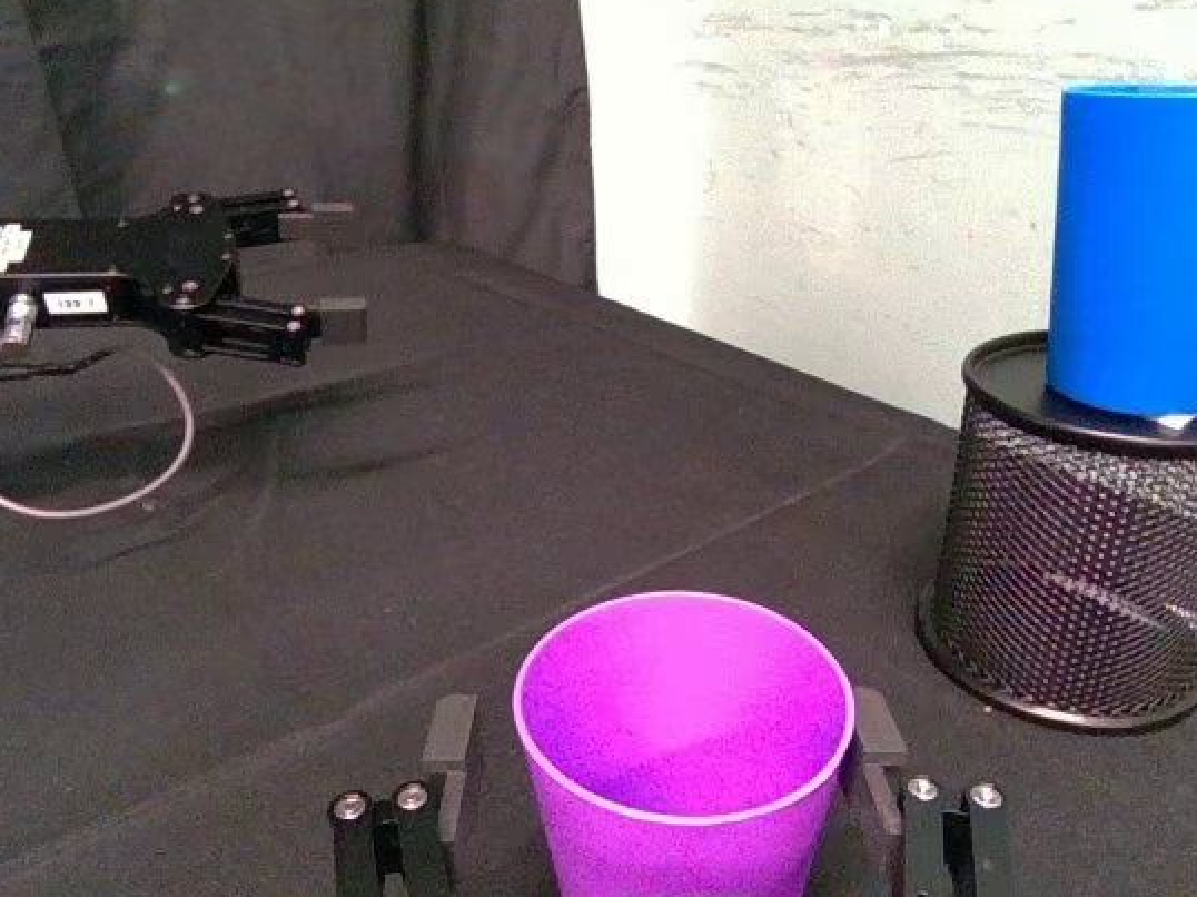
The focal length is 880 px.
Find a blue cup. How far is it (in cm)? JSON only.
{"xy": [1182, 190], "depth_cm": 20.7}
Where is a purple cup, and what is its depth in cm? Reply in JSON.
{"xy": [681, 715], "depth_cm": 17.9}
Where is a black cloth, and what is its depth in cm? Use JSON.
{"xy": [134, 702], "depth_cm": 28.6}
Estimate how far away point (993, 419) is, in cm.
24.9
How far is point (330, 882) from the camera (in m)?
0.223
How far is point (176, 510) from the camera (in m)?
0.401
